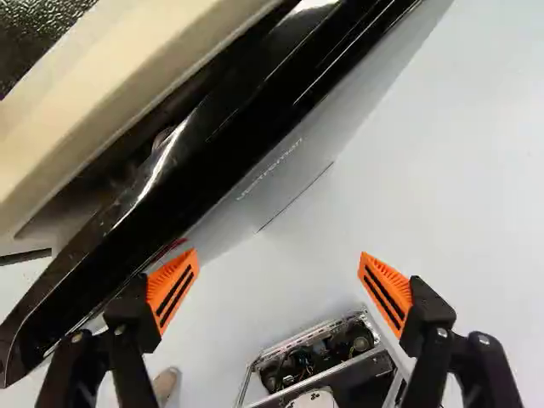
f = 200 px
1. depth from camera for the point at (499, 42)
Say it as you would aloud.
thirty-one inches
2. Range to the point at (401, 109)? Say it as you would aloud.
thirty-three inches
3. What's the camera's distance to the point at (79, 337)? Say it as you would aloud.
four inches
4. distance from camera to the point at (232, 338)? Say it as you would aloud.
thirty-seven inches
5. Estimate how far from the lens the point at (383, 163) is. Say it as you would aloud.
thirty-four inches
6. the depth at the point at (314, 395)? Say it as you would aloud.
twenty-one inches
